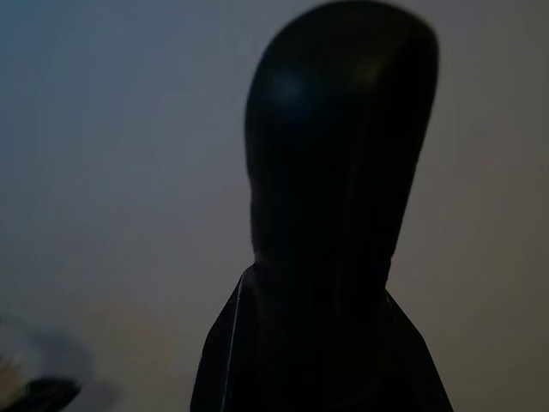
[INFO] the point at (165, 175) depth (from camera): 33 cm.
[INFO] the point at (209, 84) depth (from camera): 30 cm.
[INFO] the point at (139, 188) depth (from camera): 33 cm.
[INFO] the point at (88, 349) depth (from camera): 41 cm.
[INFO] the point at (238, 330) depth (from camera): 7 cm.
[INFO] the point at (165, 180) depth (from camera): 33 cm.
